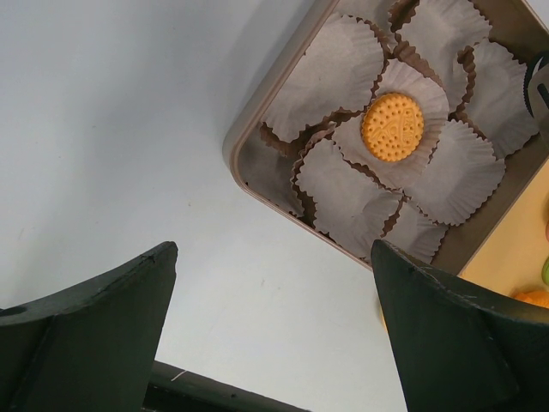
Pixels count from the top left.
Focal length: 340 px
Is the spot at (69, 336) located more distant from the camera compared to the spot at (339, 184)? -> no
Is the spot at (34, 236) located more distant from the camera compared to the spot at (38, 25)? -> yes
In the actual world, the table at (129, 129) is how far from the spot at (38, 25)? -> 0.072 m
Range to the table at (129, 129)? -> 0.215 m
